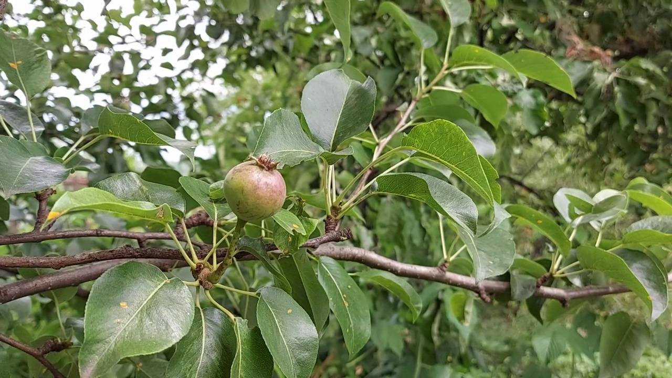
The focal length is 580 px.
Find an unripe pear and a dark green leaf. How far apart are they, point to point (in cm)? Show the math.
Unripe pear: pixel (254, 189), depth ~ 37.6 cm
Dark green leaf: pixel (109, 205), depth ~ 35.2 cm
Difference across the image ~ 8.6 cm
Depth difference = 37.6 - 35.2 = 2.4 cm
Distance = sqrt(difference across the image**2 + depth difference**2) = sqrt(8.6**2 + 2.4**2) = 8.9 cm
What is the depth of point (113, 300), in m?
0.367
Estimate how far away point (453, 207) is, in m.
0.431
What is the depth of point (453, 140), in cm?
40.5
